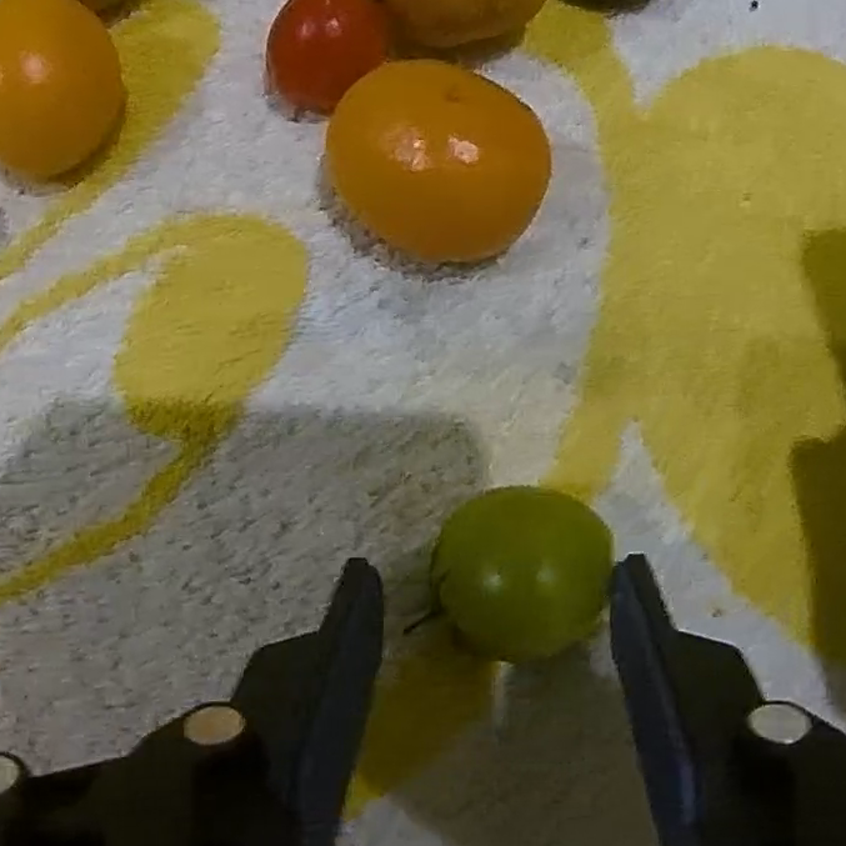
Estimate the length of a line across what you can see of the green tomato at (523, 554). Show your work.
Physical size ≈ 2.9 cm
Edge pixels: (501, 660), (538, 488)
Size in pixels = sqrt((538 - 501)^2 + (660 - 488)^2) = 176 px
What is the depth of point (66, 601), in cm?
12.1
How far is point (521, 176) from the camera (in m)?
0.13
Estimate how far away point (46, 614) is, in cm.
12.0
